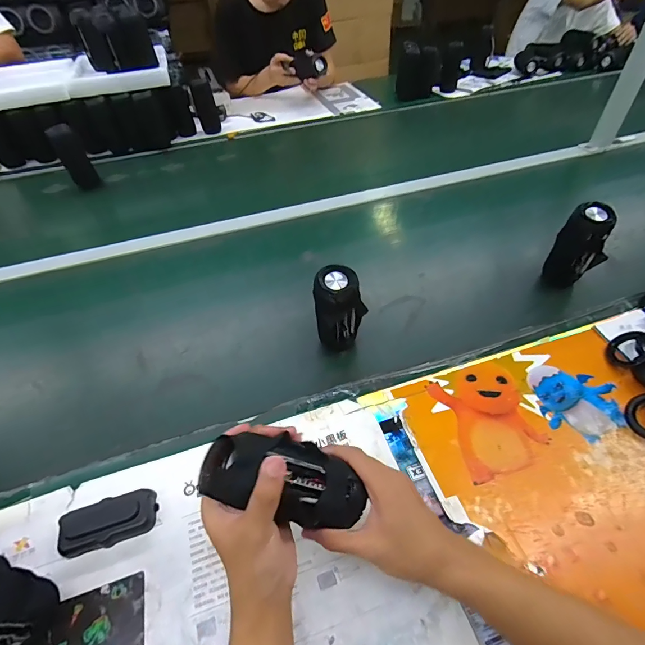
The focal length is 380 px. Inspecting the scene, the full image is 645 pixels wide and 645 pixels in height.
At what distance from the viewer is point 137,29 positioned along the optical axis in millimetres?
1121

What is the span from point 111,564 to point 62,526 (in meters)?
0.076

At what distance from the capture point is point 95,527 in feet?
1.450

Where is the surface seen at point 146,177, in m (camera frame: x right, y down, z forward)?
(-0.561, -0.462, 1.195)

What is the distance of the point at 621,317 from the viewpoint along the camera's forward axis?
639 mm

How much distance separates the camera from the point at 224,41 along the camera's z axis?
5.352 ft

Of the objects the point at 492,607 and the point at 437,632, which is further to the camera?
the point at 437,632

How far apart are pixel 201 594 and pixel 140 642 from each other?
6.8cm

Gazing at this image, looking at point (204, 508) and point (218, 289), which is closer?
point (204, 508)

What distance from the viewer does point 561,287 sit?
0.706m

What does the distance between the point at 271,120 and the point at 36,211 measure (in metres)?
0.812

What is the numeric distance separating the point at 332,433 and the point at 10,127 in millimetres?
1329

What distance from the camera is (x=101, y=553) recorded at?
44.3 cm

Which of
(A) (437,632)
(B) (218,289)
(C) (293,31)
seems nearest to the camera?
(A) (437,632)

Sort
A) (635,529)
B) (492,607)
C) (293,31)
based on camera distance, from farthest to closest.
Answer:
(293,31)
(635,529)
(492,607)

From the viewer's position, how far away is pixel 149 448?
52.2 cm

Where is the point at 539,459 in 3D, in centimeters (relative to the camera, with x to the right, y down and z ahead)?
(28.2, 17.9, 48.8)

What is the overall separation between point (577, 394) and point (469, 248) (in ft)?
1.269

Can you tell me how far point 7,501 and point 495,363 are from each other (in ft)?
2.326

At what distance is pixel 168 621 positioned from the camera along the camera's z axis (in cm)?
39.5

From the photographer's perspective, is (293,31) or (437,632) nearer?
(437,632)

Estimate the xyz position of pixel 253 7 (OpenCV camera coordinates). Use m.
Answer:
(-0.256, -1.163, 1.383)

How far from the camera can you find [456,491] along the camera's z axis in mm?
465
